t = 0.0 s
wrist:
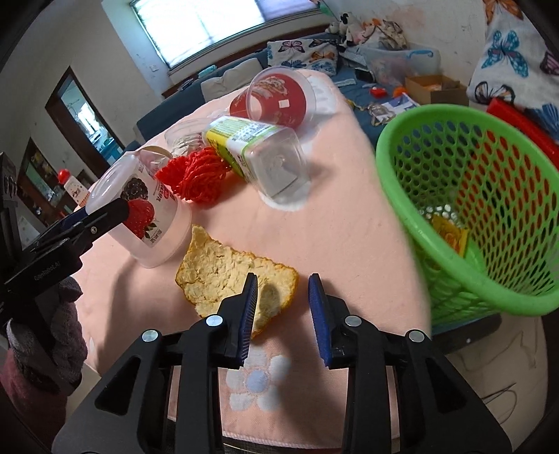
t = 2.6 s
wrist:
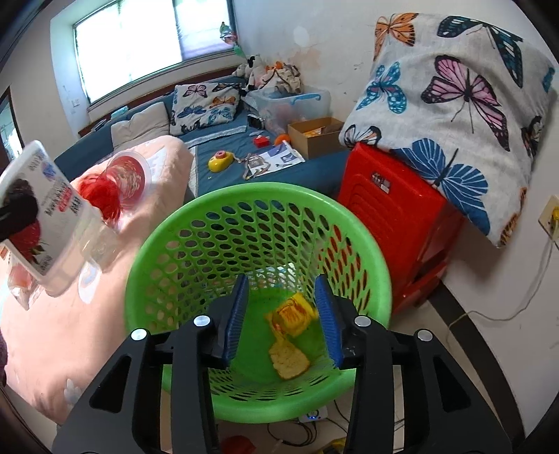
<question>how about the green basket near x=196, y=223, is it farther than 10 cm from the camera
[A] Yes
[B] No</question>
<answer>A</answer>
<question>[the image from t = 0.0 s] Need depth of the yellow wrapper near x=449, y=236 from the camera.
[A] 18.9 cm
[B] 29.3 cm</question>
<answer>B</answer>
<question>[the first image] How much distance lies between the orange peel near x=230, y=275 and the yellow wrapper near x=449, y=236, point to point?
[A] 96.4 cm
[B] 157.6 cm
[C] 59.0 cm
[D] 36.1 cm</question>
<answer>D</answer>
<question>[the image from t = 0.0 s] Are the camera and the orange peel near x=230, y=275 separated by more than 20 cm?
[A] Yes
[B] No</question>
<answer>B</answer>
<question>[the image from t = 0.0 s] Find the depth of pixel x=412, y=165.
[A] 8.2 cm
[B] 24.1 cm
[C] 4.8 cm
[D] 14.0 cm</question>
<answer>B</answer>
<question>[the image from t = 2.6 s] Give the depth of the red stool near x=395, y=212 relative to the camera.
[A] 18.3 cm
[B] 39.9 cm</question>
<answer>B</answer>
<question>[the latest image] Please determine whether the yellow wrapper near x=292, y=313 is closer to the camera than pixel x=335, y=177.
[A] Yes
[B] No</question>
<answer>A</answer>
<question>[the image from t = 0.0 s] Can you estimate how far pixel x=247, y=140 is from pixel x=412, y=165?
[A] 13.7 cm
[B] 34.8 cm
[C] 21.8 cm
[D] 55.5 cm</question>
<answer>C</answer>
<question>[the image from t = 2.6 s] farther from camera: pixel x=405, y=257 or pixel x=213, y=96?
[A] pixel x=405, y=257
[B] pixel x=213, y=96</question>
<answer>B</answer>
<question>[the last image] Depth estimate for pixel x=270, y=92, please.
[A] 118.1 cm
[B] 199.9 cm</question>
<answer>A</answer>
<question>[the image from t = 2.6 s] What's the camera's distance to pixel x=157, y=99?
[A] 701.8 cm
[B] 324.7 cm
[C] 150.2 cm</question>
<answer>C</answer>
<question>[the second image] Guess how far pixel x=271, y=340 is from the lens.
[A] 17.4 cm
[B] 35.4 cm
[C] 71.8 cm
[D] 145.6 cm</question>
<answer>B</answer>
